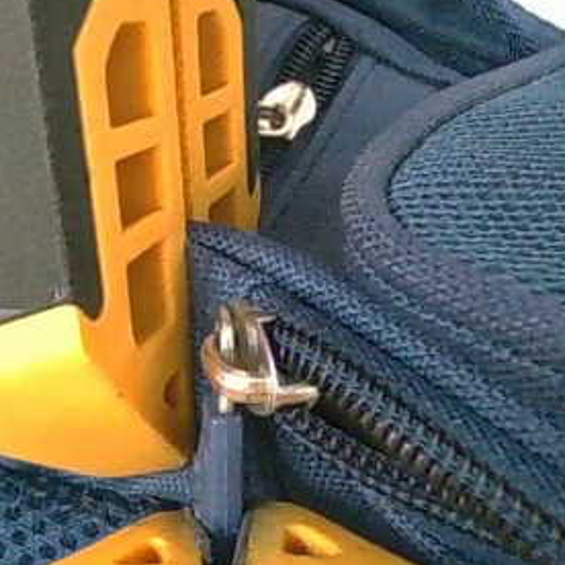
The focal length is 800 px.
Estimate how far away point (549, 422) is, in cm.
7.8
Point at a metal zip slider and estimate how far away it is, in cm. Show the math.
Position in the image: (240, 357)
Opposite edges: (217, 312), (277, 410)
Span in pixels = sqrt((277 - 217)**2 + (410 - 312)**2) = 115 px
Physical span ~ 1.3 cm
Distance from the camera = focal length * physical span / span in pixels = 800 * 1.3 / 115 = 9.0 cm
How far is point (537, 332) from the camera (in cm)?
7.7
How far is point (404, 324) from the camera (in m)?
0.08
